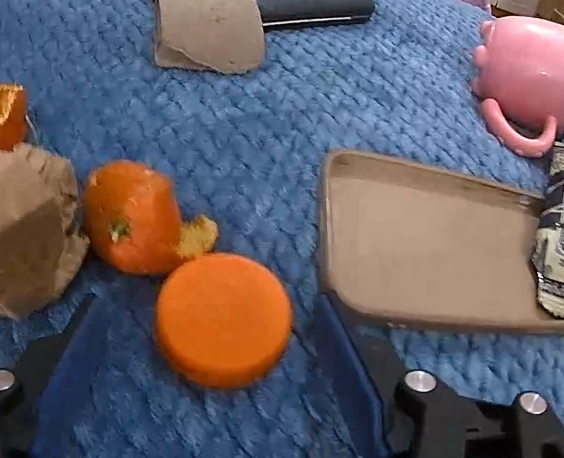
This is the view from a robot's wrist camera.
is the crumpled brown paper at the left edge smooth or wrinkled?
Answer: wrinkled
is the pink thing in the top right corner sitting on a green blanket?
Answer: no, the blanket under it is blue.
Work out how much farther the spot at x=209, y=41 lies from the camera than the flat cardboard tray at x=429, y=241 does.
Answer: About 3.3 cm.
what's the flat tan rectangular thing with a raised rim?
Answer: a tray
